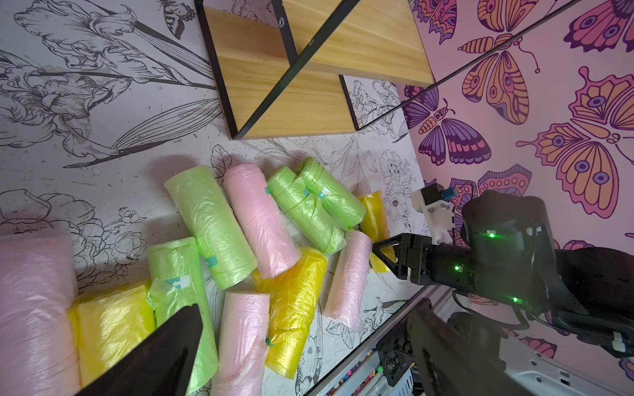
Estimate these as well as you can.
- Is the gripper pointing at the lime green roll seen at (344, 208) tightly enough, meaning within 0.049 m?
= no
- Estimate the distance from the fingertips to the pink roll seen at (256, 211). [m]
= 0.194
- tcp to the lime green roll seen at (344, 208) along the approach axis, how far
[m]
= 0.254
